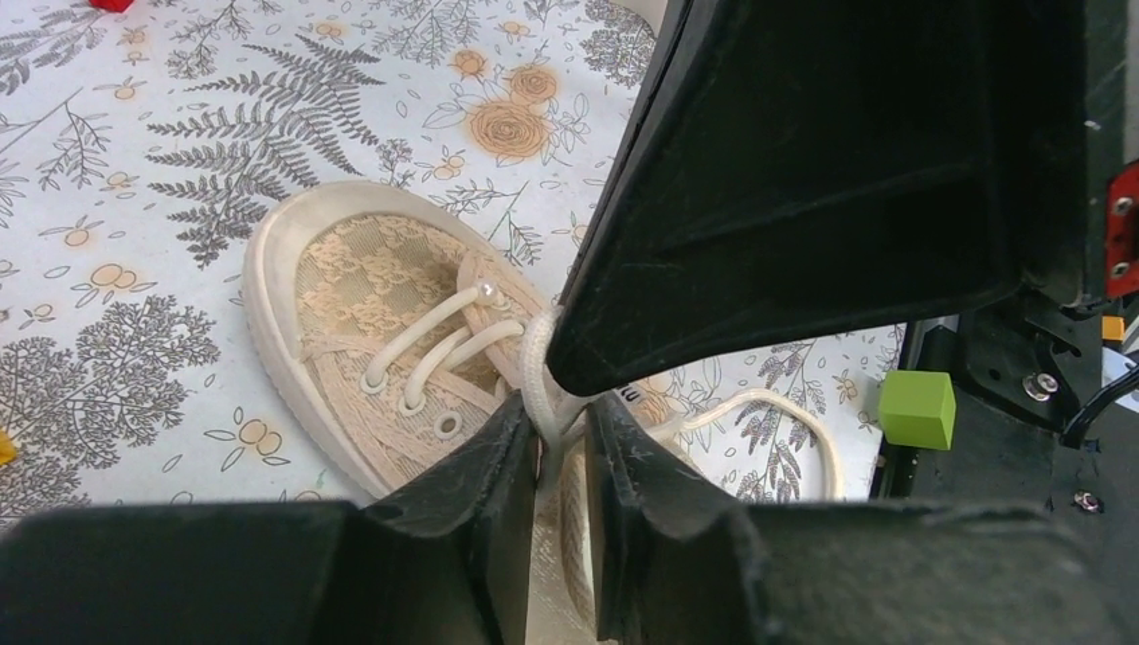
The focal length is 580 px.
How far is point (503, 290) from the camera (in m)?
0.208
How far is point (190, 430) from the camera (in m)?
0.213
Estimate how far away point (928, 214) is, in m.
0.093
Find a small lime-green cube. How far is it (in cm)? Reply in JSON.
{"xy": [915, 403], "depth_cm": 25.2}
